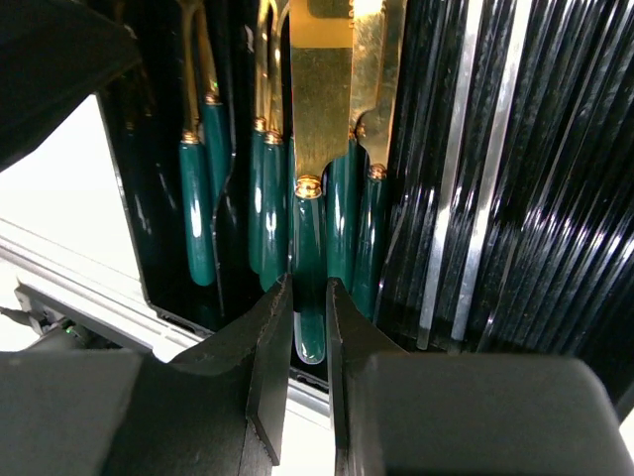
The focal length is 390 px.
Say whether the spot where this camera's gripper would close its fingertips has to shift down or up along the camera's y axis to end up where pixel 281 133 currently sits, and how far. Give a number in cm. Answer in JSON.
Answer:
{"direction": "up", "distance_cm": 6.2}

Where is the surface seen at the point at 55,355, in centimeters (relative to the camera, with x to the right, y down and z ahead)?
(-2.4, 1.1, 3.4)

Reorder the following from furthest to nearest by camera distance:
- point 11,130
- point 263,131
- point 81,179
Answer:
point 81,179 → point 263,131 → point 11,130

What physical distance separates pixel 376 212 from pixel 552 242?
0.070 metres

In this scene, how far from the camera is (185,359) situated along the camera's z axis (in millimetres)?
70

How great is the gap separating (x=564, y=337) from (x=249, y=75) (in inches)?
7.05

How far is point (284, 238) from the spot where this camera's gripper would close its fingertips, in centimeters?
5.0

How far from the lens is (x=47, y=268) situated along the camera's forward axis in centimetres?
37.5

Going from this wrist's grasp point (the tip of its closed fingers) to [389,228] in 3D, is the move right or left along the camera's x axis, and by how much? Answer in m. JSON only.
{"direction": "right", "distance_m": 0.035}

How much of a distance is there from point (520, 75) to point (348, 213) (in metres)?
0.084

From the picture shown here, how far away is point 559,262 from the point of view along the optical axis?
0.153 m

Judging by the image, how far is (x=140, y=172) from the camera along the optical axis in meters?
0.191

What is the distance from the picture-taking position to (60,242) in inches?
13.34

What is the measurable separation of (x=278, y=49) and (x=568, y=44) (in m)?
0.101

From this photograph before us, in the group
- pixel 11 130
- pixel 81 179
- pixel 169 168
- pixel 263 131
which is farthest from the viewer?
pixel 81 179

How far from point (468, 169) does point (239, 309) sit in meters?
0.143

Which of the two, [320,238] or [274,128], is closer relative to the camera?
[320,238]

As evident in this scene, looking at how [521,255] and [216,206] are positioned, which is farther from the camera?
[216,206]

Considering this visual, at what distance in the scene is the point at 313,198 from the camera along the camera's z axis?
5.26 inches

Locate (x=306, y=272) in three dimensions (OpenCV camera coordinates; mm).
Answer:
(-7, 13, 142)

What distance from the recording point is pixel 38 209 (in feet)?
1.081

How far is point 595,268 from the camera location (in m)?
0.148

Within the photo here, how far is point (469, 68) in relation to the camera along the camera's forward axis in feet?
0.441

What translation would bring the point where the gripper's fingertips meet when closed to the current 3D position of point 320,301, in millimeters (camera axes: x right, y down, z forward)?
(4, 6, -2)

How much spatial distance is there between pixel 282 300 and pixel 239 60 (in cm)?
11.5

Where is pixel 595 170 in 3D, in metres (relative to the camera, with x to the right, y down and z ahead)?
(0.093, -0.022, 0.133)

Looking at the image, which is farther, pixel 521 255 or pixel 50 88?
pixel 521 255
